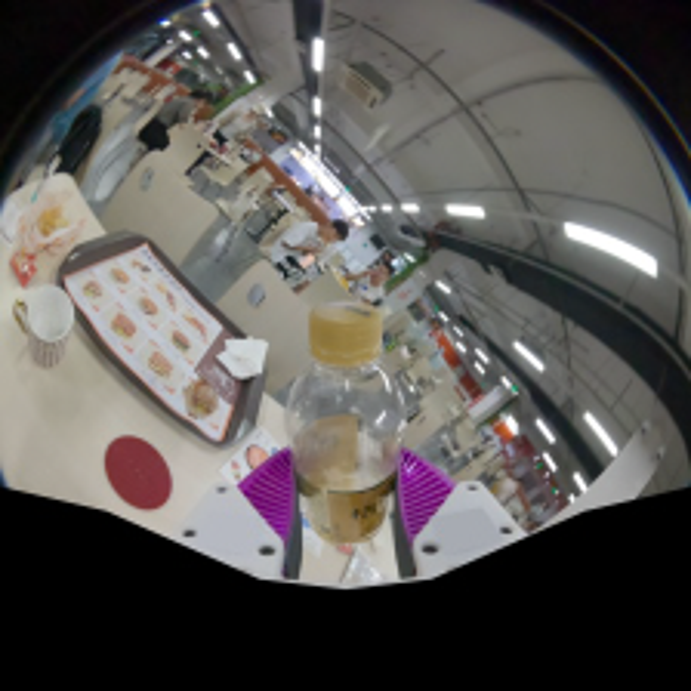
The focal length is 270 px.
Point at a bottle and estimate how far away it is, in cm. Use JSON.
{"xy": [343, 414], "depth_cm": 9.2}
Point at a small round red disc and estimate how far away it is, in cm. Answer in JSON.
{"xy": [146, 479], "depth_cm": 20.6}
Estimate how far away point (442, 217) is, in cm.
568.0
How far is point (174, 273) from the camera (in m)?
0.470
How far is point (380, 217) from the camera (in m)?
7.312
